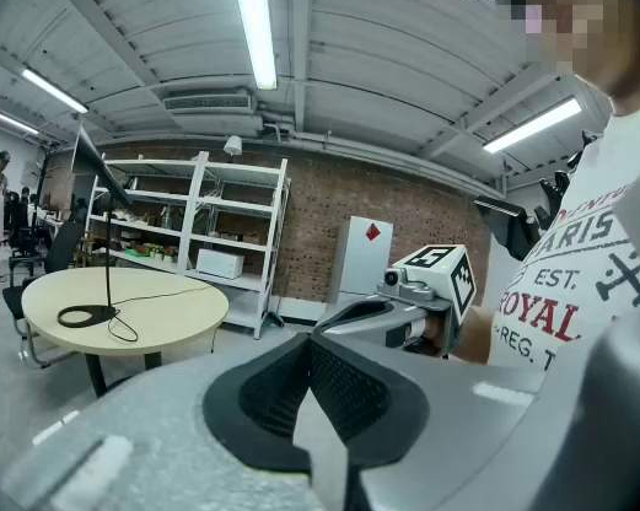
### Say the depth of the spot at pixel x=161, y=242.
Around 2.08 meters

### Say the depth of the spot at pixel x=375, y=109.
Around 1.77 meters

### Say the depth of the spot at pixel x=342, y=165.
Around 2.45 meters

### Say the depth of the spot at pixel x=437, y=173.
Around 2.29 meters

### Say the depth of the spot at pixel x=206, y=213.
Around 2.18 meters

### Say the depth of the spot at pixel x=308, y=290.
Around 2.49 meters

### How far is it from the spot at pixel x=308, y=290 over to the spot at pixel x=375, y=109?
Around 2.41 meters

